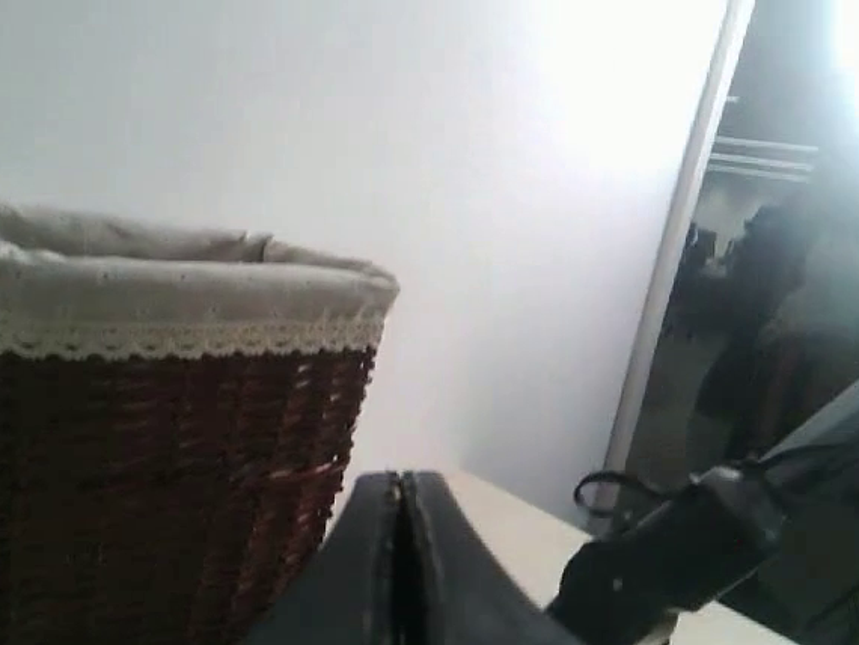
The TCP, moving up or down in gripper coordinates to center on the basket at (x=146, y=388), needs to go 142 millimeters down.
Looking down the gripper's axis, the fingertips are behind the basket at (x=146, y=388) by 355 millimeters.
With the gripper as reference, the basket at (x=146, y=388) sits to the left.
